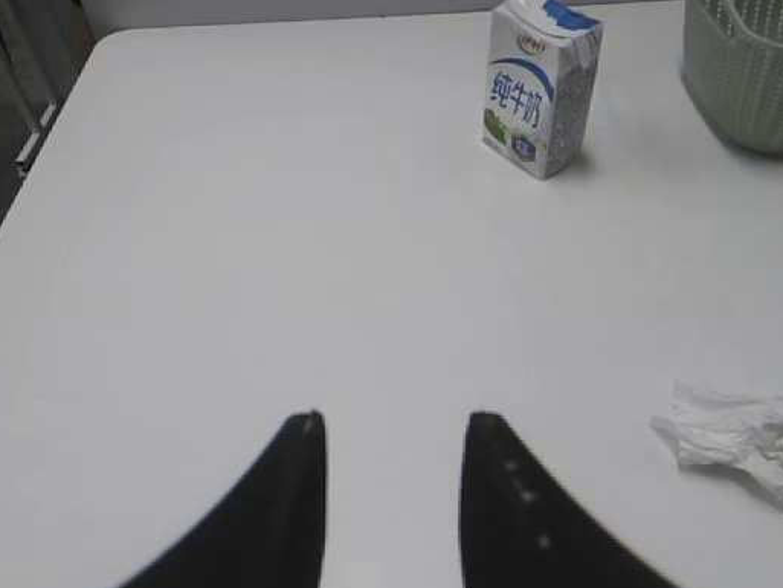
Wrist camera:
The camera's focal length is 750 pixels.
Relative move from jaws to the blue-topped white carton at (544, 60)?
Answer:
right by 96 millimetres, up by 33 millimetres, forward by 375 millimetres
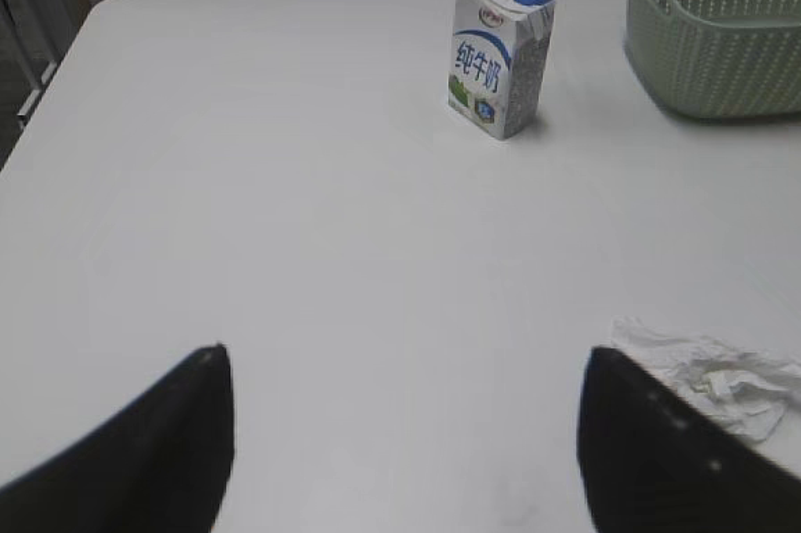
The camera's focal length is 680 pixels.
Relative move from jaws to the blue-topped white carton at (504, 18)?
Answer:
right by 70 millimetres, up by 37 millimetres, forward by 373 millimetres
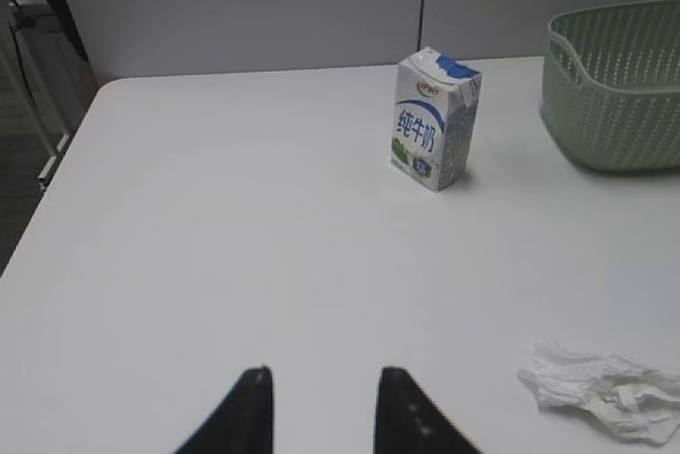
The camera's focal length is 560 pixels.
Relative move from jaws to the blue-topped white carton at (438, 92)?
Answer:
right by 95 millimetres, up by 39 millimetres, forward by 374 millimetres
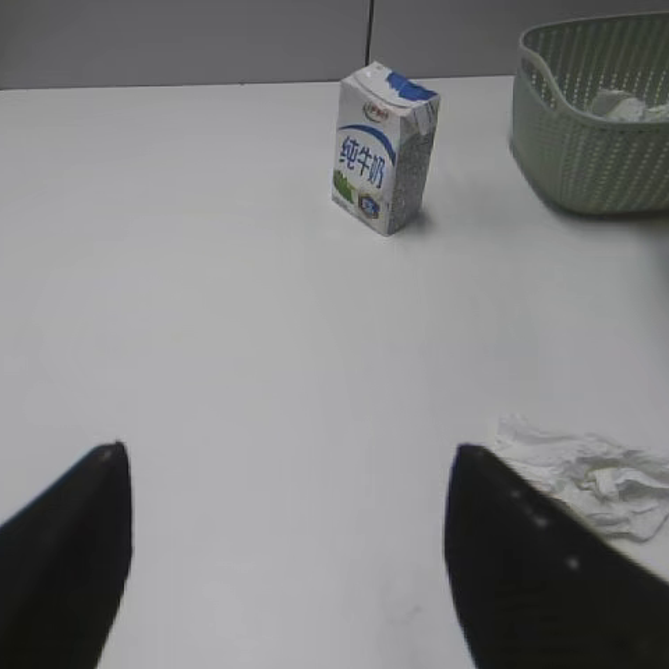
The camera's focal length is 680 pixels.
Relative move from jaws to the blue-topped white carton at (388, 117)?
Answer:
right by 71 millimetres, up by 36 millimetres, forward by 374 millimetres
